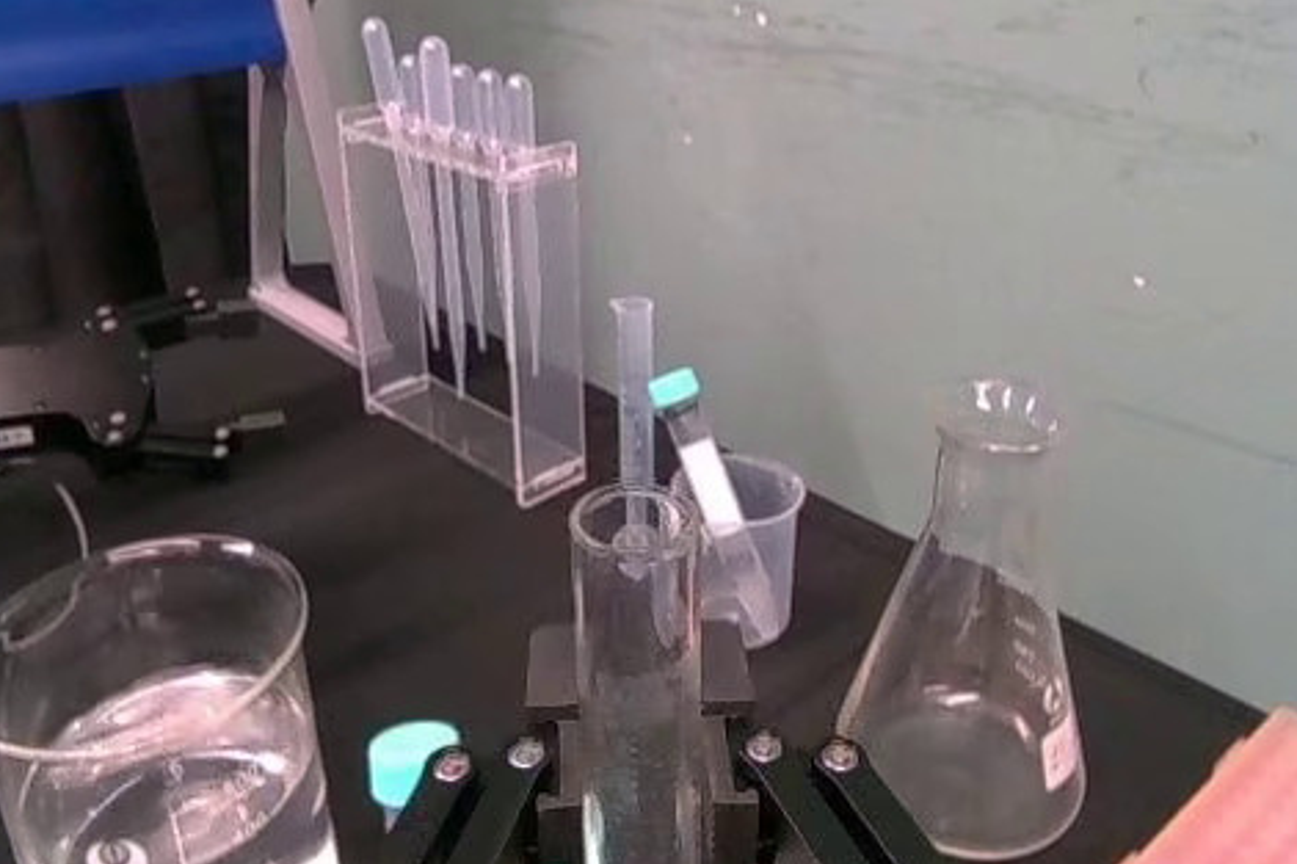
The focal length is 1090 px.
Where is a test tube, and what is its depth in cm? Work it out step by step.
Position in the image: (636, 812)
Edge pixels: (577, 684), (699, 681)
Size in pixels = √((699 − 577)² + (684 − 681)²) = 122 px
Actual size ≈ 1.7 cm
Distance = focal length × actual size ÷ size in pixels = 1090 × 1.7 ÷ 122 = 15.2 cm
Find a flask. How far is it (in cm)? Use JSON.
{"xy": [961, 702], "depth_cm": 36.0}
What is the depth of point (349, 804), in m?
0.399
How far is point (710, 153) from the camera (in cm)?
95.7
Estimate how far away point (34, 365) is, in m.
0.461
